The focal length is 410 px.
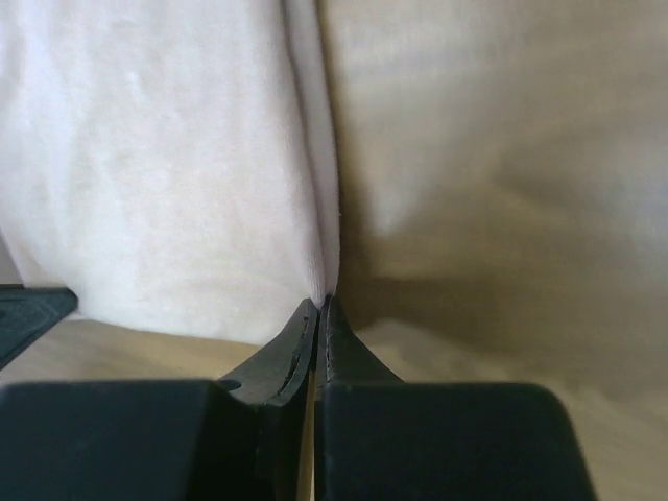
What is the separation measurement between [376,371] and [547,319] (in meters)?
0.069

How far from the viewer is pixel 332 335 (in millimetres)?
103

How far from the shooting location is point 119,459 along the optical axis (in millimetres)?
30

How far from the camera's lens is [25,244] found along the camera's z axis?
24.6cm

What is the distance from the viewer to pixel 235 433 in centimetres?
4.0

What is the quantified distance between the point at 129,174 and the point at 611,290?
0.187m

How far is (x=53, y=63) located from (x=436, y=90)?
0.170 metres

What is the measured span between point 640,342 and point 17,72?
275mm

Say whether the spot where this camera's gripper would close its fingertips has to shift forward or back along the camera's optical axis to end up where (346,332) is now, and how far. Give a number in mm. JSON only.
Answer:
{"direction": "back", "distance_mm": 42}

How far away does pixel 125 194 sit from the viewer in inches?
7.45

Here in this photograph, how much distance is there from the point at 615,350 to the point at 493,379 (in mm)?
39

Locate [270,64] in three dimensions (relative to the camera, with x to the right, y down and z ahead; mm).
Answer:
(-20, -58, 127)

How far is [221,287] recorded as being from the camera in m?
0.181

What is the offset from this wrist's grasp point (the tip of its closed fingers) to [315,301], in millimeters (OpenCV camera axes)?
(-2, -2, -3)

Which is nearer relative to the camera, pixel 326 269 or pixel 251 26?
pixel 251 26

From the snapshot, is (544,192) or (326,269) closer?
(544,192)

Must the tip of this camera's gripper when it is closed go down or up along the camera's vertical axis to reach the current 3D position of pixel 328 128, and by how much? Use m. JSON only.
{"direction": "up", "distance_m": 0.058}

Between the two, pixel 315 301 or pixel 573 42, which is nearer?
pixel 573 42

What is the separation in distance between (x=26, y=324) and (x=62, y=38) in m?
0.162

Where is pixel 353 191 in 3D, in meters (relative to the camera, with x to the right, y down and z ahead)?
(0.006, -0.021, 0.138)

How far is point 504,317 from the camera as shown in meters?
0.129

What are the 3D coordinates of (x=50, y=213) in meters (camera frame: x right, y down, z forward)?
(-0.160, -0.023, 0.229)

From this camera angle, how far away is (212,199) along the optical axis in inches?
6.40

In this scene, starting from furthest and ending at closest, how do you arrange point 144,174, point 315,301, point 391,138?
point 144,174
point 315,301
point 391,138

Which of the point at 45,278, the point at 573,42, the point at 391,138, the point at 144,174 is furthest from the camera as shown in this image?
the point at 45,278

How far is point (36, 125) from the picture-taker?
20.5 centimetres

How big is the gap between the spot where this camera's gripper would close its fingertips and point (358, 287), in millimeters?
16
